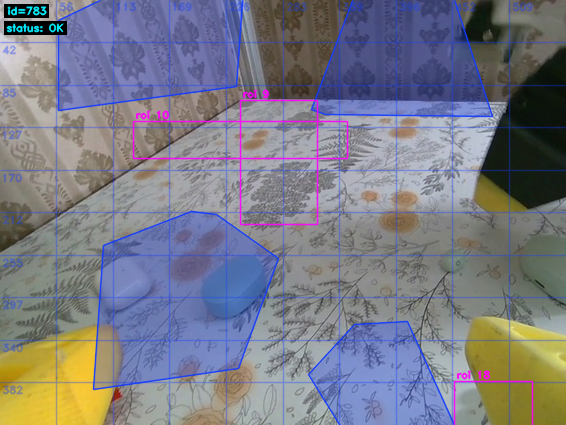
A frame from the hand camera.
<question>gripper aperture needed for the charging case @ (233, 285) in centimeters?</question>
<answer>5.8 cm</answer>
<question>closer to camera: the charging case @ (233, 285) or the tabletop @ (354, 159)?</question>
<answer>the charging case</answer>
